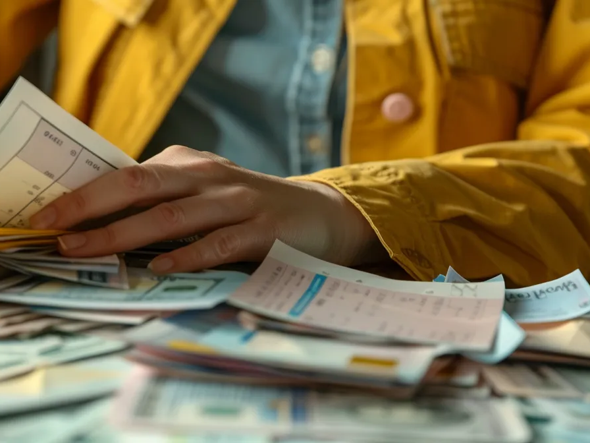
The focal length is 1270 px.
(1) what is distance of the receipt at (371, 301) to the camera
Solution: approximately 0.624 metres
